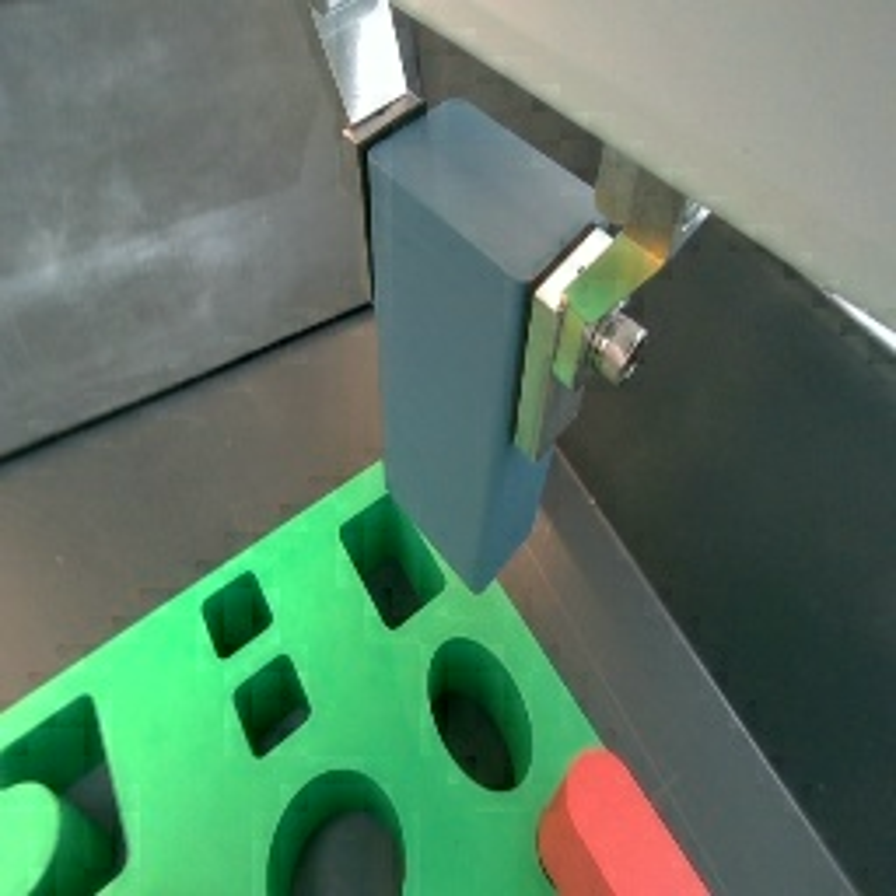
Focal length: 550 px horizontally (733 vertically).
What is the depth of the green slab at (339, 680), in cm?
24.2
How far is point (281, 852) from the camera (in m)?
0.22
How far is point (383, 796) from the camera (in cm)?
22.7
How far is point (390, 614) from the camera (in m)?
0.31
